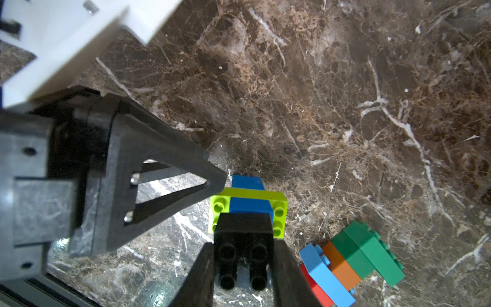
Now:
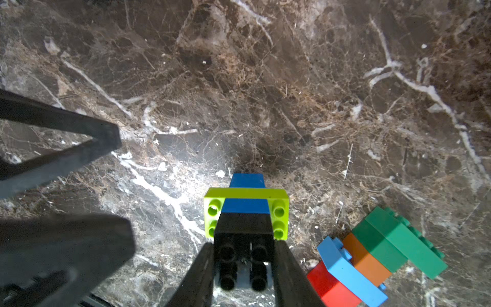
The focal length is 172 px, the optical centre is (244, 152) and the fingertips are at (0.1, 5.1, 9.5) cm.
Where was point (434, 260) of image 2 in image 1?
[396, 271]
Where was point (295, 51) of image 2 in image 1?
[303, 73]
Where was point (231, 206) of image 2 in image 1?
[236, 204]
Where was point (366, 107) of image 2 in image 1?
[355, 133]
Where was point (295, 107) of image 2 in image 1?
[297, 122]
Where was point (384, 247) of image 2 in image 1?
[357, 256]
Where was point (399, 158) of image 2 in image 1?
[376, 181]
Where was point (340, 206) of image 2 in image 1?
[324, 216]
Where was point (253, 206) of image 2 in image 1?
[256, 206]
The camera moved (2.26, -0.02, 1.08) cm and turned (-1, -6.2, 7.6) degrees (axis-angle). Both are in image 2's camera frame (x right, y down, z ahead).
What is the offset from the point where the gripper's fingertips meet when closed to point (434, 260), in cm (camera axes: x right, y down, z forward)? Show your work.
In image 1: (396, 271)
Lens distortion: small, but non-square pixels can throw off triangulation
Depth ≈ 15.9 cm
Right of the camera ≈ 17.6 cm
Down from the camera ≈ 9.3 cm
From the fingertips = (right, down, depth) - fingertips = (17.6, 9.3, 15.9) - (0.1, 5.1, 9.5) = (17.5, 4.2, 6.4) cm
If I closed now, would that point be between the fingertips? no
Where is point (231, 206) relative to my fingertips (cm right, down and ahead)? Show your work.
In image 1: (236, 204)
Lens distortion: small
With the camera's turn undone = (236, 204) rotated by (1, 6.2, -7.6) degrees = (261, 200)
Shift in x = 261 - 231 = 30 px
Pixels from centre = 261 - 244 = 17 px
Depth = (focal length * move right - pixels from centre * move ahead) / shift = (172 * 2.26 - 17 * 1.08) / 30 = (388.72 - 18.36) / 30 = 370.36 / 30 = 12.3 cm
Right of the camera ≈ -1.0 cm
Down from the camera ≈ 3.6 cm
From the fingertips = (right, down, depth) - fingertips = (-1.0, 3.6, 12.3) - (0.1, 5.1, 9.5) = (-1.1, -1.5, 2.8) cm
If I closed now, would that point be between the fingertips? no
